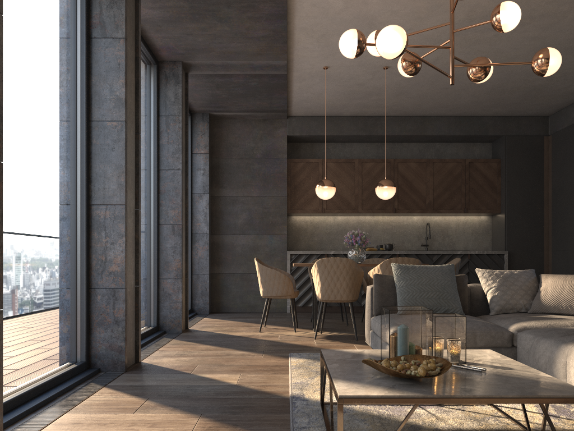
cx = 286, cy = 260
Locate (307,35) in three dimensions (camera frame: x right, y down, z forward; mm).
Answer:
(205, -2255, 4961)

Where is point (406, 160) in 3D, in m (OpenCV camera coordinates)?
(1.89, -1.59, 7.85)

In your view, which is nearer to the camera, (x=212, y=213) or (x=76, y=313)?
(x=76, y=313)

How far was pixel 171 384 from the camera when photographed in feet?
10.5

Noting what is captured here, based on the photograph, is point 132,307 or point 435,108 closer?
point 132,307

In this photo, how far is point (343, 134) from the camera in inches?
304

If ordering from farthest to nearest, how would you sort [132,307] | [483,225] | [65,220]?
1. [483,225]
2. [132,307]
3. [65,220]

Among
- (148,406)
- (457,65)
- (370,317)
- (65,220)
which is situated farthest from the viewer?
(370,317)

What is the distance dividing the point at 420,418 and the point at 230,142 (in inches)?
239

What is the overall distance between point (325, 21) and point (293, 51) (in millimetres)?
735

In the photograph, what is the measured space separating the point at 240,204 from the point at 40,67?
484 centimetres

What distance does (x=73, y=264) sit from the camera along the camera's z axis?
133 inches

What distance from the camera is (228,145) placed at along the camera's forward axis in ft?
25.3

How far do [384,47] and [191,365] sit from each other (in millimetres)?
2584

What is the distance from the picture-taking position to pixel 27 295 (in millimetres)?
2782

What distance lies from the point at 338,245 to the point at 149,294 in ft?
12.5

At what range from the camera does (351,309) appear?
502 cm

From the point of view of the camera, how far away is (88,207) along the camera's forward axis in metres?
3.54

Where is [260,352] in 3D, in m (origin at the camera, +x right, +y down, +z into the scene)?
(-0.23, 0.80, 4.32)

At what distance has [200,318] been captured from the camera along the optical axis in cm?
686

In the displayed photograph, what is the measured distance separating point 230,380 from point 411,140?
19.5 ft

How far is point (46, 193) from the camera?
3.01 m

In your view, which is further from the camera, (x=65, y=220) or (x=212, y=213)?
(x=212, y=213)
